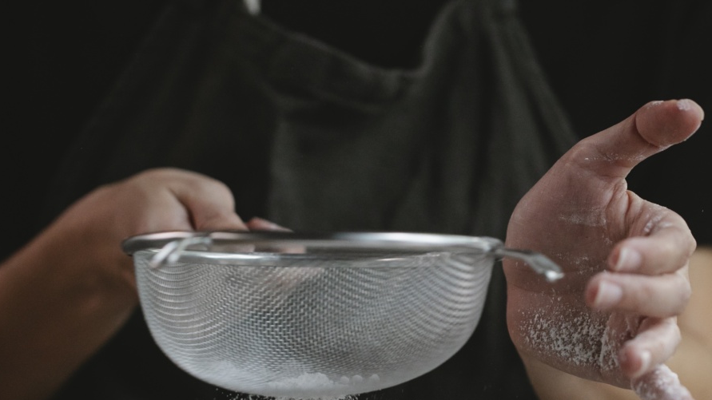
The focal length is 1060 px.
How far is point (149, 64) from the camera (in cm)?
84.4
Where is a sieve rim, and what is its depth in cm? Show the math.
Pixel: (324, 243)
Edges: (121, 243), (560, 268)
Apparent span = √((560 − 121)² + (268 − 243)²) = 440 px
Real span ≈ 21.8 cm
Distance from the camera = focal length × real span ÷ apparent span = 1060 × 21.8 ÷ 440 = 52.5 cm
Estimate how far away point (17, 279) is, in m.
0.786
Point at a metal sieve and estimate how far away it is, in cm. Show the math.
Pixel: (316, 305)
Edges: (144, 310), (561, 274)
Apparent span = √((561 − 144)² + (310 − 274)²) = 419 px
Real span ≈ 23.7 cm
Distance from the camera = focal length × real span ÷ apparent span = 1060 × 23.7 ÷ 419 = 60.0 cm
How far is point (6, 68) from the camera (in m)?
0.833
